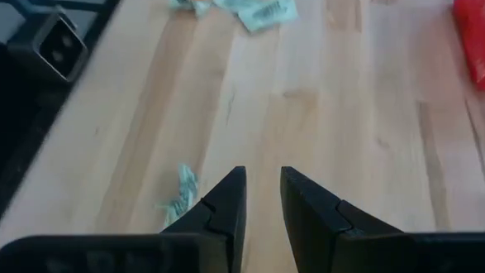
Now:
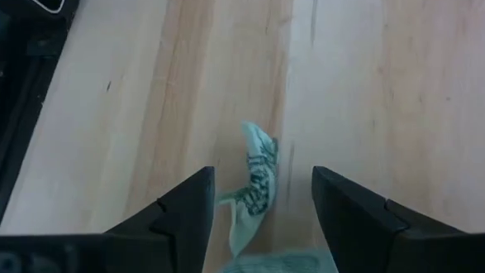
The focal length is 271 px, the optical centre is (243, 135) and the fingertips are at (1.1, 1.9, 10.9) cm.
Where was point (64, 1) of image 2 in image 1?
[75, 73]
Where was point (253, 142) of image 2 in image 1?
[183, 174]
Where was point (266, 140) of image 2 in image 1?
[191, 175]
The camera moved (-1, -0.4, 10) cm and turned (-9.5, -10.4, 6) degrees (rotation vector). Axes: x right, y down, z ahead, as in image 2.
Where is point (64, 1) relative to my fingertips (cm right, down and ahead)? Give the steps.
In image 1: (75, 73)
Lens distortion: small
Corrected for the turn = (75, 73) rotated by (9.5, 10.4, -6) degrees = (124, 47)
Disparity in x = 124 - 64 = 60 px
Pixels from centre = 124 - 243 = -119 px
Depth = (focal length * move right - pixels from centre * move ahead) / disparity = (271 * (-1) - (-119) * 10) / 60 = (-271 - (-1190)) / 60 = 919 / 60 = 15.3 cm
Right of the camera ~ -10.3 cm
Down from the camera ~ -7.7 cm
Offset = (right, down, depth) - fingertips = (-10.3, -7.7, 15.3) - (1.1, 1.9, 10.9) = (-11.4, -9.6, 4.4) cm
Would the fingertips close on that exact spot? no
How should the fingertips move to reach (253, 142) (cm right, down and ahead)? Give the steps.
In image 1: (183, 174)
Lens distortion: small, but there's too little parallax to triangulate reliably
Estimated depth ~ 10.7 cm
Right of the camera = (x - centre x) * depth / focal length = (253 - 243) * 10.7 / 271 = 0.4 cm
Down from the camera = (y - centre y) * depth / focal length = (142 - 135) * 10.7 / 271 = 0.3 cm
Offset = (right, down, depth) - fingertips = (0.4, 0.3, 10.7) - (1.1, 1.9, 10.9) = (-0.7, -1.6, -0.2) cm
Would the fingertips close on that exact spot? maybe
